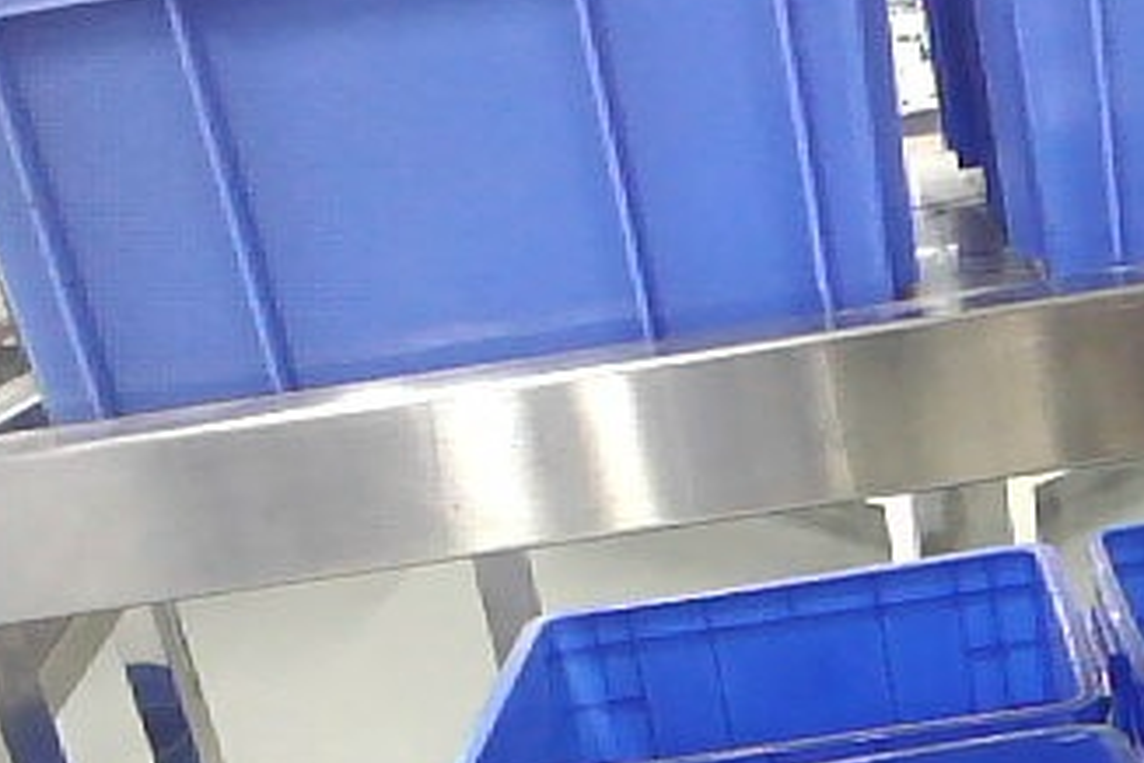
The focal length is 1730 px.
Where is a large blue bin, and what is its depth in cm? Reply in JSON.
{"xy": [942, 649], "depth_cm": 137.1}
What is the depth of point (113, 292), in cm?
61.5
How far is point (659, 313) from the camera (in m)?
0.620
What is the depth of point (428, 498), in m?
0.588
